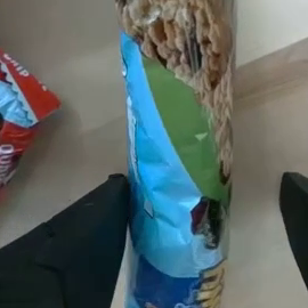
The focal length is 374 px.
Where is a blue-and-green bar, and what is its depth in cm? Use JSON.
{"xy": [175, 155], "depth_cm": 8.1}
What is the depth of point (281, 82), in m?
0.097
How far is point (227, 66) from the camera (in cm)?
7.9
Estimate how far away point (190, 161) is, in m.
0.081
